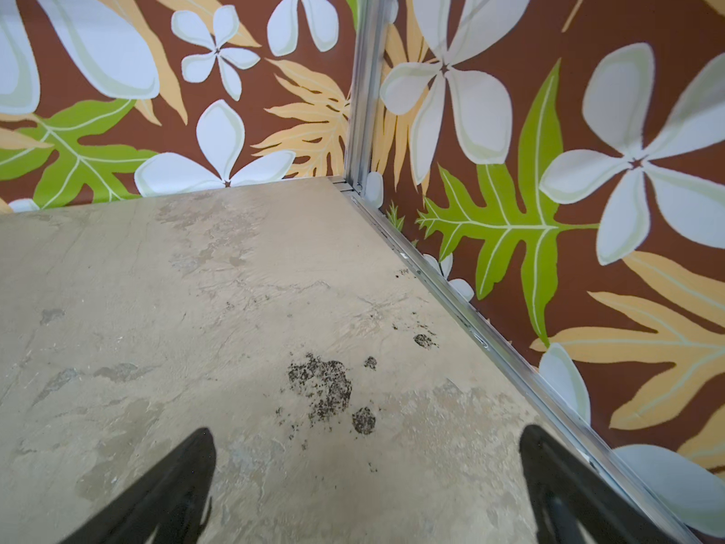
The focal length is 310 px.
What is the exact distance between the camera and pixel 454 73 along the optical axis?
351 mm

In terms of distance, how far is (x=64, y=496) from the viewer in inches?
7.10

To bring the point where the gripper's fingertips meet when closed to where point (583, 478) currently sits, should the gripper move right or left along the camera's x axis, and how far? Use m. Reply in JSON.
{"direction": "right", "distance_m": 0.051}

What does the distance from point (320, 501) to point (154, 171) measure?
0.443 m

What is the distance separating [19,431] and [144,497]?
22.6 centimetres

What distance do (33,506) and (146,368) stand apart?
0.086 metres

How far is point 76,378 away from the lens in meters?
0.229

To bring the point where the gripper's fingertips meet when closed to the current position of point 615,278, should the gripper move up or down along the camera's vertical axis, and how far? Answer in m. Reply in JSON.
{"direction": "up", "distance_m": 0.045}

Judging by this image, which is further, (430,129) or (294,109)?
(294,109)

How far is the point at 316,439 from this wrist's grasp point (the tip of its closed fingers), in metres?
0.144

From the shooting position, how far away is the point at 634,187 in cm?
22.8

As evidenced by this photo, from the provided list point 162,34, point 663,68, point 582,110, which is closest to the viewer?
point 663,68

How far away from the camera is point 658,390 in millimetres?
243

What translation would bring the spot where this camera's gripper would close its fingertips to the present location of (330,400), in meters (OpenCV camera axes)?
(-0.025, 0.045, 0.148)

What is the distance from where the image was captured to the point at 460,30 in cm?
33.3

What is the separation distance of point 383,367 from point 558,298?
0.608ft

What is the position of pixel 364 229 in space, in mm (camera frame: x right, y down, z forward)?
(3, -55, 422)

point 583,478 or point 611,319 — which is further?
point 611,319

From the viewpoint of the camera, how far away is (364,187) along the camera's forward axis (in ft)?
1.912

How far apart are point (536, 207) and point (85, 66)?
0.503 metres

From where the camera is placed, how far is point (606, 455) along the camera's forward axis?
0.903 ft

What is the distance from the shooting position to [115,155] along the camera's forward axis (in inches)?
15.69

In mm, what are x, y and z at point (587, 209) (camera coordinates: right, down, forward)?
(192, -50, 260)

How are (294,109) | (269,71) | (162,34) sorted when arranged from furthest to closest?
(294,109) > (269,71) > (162,34)

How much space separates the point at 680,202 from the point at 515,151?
135 mm

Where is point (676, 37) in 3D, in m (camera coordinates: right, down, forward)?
(0.200, -0.140, 0.192)

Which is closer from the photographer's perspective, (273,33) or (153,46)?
(153,46)
